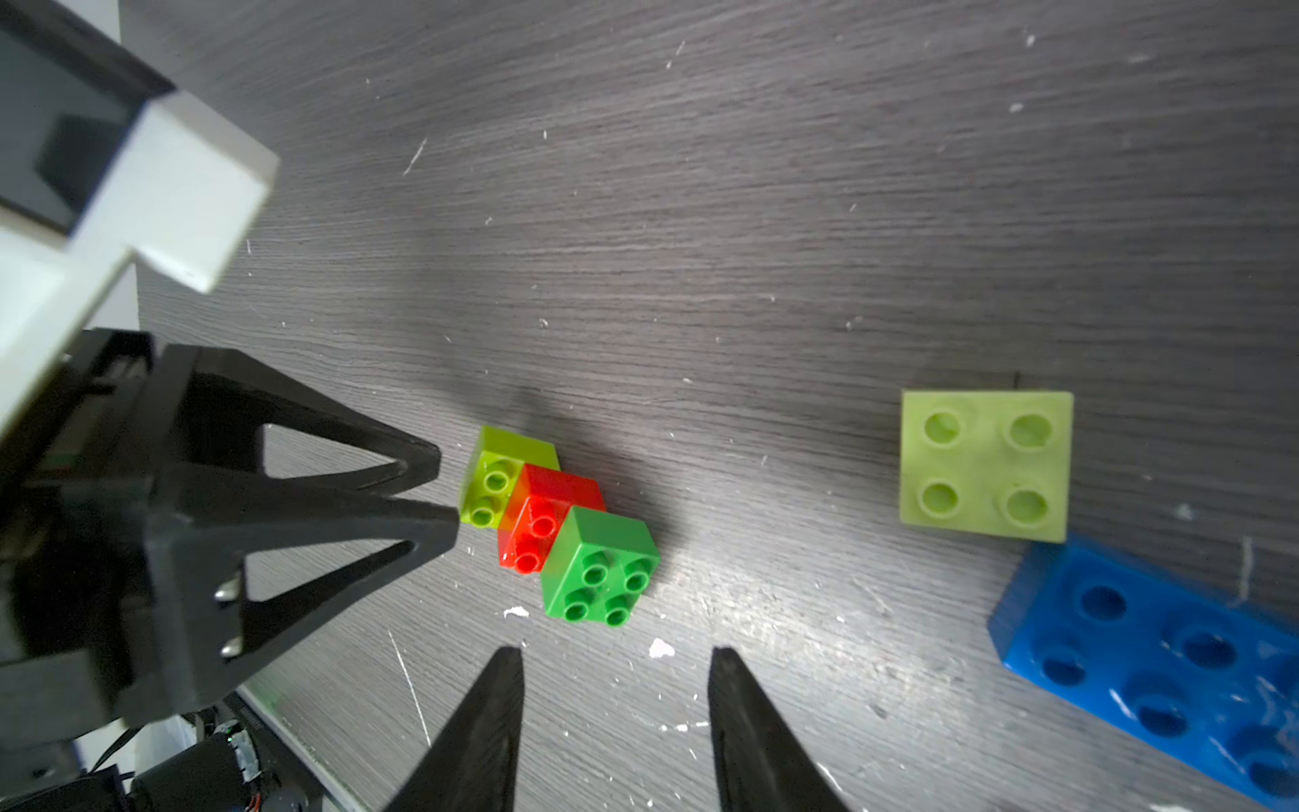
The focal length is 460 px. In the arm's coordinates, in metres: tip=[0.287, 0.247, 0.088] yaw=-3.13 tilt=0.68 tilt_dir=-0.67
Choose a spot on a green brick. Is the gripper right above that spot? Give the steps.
Green brick: at (985, 444)
Spot straight below the gripper: (743, 554)
Error right in the picture ≈ 0.063 m
Error up in the picture ≈ 0.042 m
Picture right, in the arm's axes = (cos(yaw), sin(yaw)) = (cos(-3.13), sin(-3.13)) = (-1.000, -0.012)
Picture up, in the arm's axes = (-sin(yaw), cos(yaw)) = (0.012, -1.000)
Move = error right × picture right + error up × picture up = 0.063 × (-1.000, -0.012) + 0.042 × (0.012, -1.000) = (-0.062, -0.043) m
Target = tip + move = (0.287, 0.247) + (-0.062, -0.043) = (0.225, 0.204) m
Distance to move = √((-0.062)² + (-0.043)²) = 0.075 m
Lined up (within 0.02 m)? 0.075 ≥ 0.02, so no
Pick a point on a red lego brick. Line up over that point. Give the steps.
Red lego brick: at (548, 492)
Spot straight below the gripper: (743, 554)
Error right in the picture ≈ -0.061 m
Error up in the picture ≈ 0.019 m
Picture right, in the arm's axes = (cos(yaw), sin(yaw)) = (cos(-3.13), sin(-3.13)) = (-1.000, -0.012)
Picture up, in the arm's axes = (-sin(yaw), cos(yaw)) = (0.012, -1.000)
Move = error right × picture right + error up × picture up = -0.061 × (-1.000, -0.012) + 0.019 × (0.012, -1.000) = (0.061, -0.018) m
Target = tip + move = (0.287, 0.247) + (0.061, -0.018) = (0.348, 0.229) m
Distance to move = √(0.061² + (-0.018)²) = 0.064 m
Lined up before moving (within 0.02 m)? 0.064 ≥ 0.02, so no
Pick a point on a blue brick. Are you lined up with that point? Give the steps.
Blue brick: at (1143, 647)
Spot straight below the gripper: (743, 554)
Error right in the picture ≈ 0.091 m
Error up in the picture ≈ 0.004 m
Picture right, in the arm's axes = (cos(yaw), sin(yaw)) = (cos(-3.13), sin(-3.13)) = (-1.000, -0.012)
Picture up, in the arm's axes = (-sin(yaw), cos(yaw)) = (0.012, -1.000)
Move = error right × picture right + error up × picture up = 0.091 × (-1.000, -0.012) + 0.004 × (0.012, -1.000) = (-0.091, -0.005) m
Target = tip + move = (0.287, 0.247) + (-0.091, -0.005) = (0.196, 0.242) m
Distance to move = √((-0.091)² + (-0.005)²) = 0.091 m
Lined up (within 0.02 m)? 0.091 ≥ 0.02, so no
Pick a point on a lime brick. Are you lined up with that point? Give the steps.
Lime brick: at (503, 449)
Spot straight below the gripper: (743, 554)
Error right in the picture ≈ -0.082 m
Error up in the picture ≈ 0.032 m
Picture right, in the arm's axes = (cos(yaw), sin(yaw)) = (cos(-3.13), sin(-3.13)) = (-1.000, -0.012)
Picture up, in the arm's axes = (-sin(yaw), cos(yaw)) = (0.012, -1.000)
Move = error right × picture right + error up × picture up = -0.082 × (-1.000, -0.012) + 0.032 × (0.012, -1.000) = (0.082, -0.031) m
Target = tip + move = (0.287, 0.247) + (0.082, -0.031) = (0.369, 0.216) m
Distance to move = √(0.082² + (-0.031)²) = 0.088 m
Lined up (within 0.02 m)? 0.088 ≥ 0.02, so no
